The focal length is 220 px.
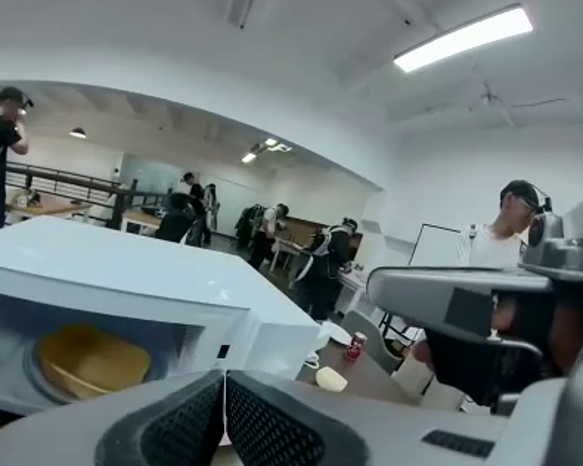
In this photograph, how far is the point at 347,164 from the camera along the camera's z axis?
3287 mm

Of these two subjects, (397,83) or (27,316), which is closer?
(27,316)

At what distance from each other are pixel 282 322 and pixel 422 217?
339.0cm

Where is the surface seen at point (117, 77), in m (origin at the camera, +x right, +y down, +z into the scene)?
(-1.822, -1.913, 1.816)

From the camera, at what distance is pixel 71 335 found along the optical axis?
217 millimetres

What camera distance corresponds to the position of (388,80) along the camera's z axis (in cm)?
280.1

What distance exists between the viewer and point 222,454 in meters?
0.236

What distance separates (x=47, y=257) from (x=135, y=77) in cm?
294.8

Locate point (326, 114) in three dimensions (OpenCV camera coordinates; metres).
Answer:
(0.540, -1.622, 3.040)

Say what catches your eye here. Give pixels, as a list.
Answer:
- tan food container (93, 362)

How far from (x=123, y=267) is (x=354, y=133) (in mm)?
3589

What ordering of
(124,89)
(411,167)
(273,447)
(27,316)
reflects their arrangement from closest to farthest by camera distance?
(273,447), (27,316), (124,89), (411,167)

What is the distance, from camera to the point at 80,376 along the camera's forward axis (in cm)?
19.0

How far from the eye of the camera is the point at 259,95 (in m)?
2.607

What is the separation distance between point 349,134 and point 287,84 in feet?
3.600

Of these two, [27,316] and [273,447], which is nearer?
[273,447]

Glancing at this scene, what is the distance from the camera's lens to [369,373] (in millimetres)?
708

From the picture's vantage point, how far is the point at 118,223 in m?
2.057
